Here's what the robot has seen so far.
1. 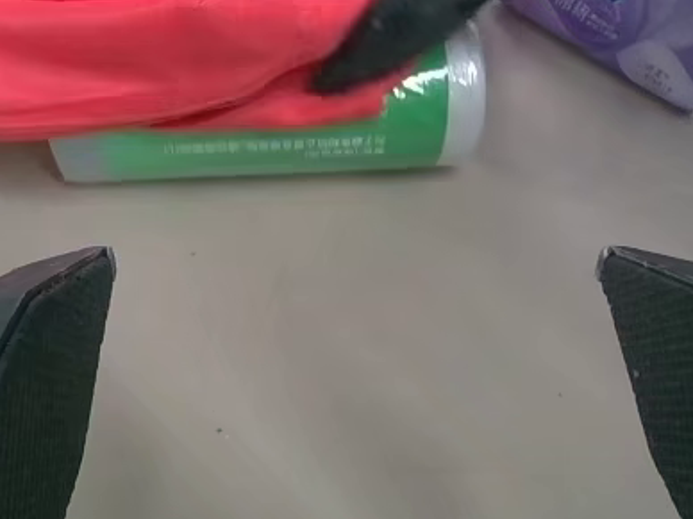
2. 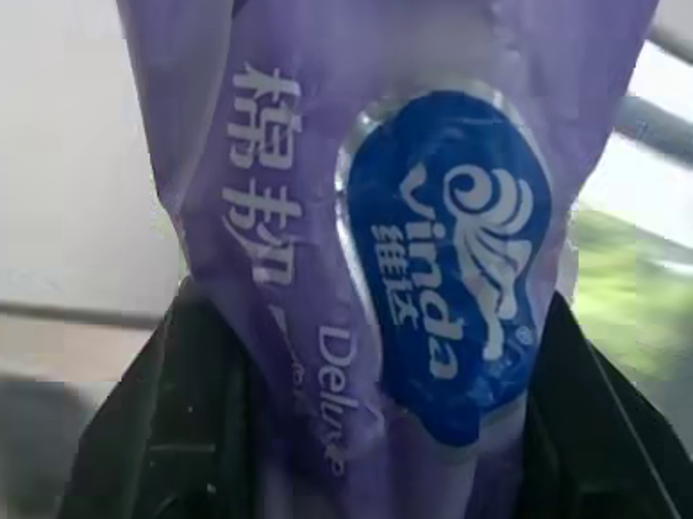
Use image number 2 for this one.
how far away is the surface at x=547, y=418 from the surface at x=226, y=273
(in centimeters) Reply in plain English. roughly 3.1cm
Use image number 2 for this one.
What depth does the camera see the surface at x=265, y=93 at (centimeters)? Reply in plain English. The camera is 5.8cm from the surface at x=265, y=93.
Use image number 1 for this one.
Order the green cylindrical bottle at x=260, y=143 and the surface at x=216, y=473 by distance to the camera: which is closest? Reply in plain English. The surface at x=216, y=473 is in front.
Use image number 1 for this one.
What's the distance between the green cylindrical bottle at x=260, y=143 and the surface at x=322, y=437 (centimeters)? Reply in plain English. Approximately 9.9cm.
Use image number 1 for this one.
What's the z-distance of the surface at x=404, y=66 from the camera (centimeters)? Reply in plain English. That's 22.0cm.
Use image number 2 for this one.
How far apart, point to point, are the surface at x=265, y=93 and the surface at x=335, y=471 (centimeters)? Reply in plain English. Straight line: 3.4cm.
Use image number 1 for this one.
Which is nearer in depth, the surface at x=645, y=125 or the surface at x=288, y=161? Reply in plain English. The surface at x=288, y=161 is the nearer one.
